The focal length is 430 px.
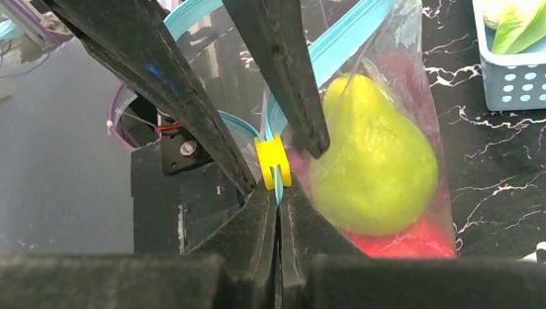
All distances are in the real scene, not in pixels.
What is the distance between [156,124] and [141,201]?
105 millimetres

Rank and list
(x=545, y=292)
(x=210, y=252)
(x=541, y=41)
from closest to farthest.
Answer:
(x=545, y=292) < (x=210, y=252) < (x=541, y=41)

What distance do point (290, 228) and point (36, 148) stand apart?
1.959ft

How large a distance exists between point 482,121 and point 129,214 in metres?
0.373

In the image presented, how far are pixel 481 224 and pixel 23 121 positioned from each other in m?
0.622

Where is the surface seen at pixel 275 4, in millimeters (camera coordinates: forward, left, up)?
(106, -1, 38)

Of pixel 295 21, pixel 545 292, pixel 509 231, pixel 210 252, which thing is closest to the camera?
pixel 545 292

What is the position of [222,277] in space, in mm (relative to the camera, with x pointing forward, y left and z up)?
(40, 5, -11)

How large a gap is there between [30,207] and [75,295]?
0.580m

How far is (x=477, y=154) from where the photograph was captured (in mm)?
375

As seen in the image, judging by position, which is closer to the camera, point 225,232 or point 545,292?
point 545,292

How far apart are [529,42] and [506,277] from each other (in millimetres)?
427

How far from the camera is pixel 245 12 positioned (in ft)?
0.378

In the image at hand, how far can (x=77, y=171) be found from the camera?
542mm

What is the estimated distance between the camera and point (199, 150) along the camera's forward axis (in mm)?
487

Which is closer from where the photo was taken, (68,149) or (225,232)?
(225,232)

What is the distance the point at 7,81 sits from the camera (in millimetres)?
716

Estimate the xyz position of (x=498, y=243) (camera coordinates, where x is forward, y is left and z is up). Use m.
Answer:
(0.333, -0.176, -0.069)

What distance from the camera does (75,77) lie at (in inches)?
25.74

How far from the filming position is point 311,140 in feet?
0.428

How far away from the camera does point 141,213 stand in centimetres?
46.9

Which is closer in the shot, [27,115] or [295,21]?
[295,21]

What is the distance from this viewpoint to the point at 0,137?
63.9cm
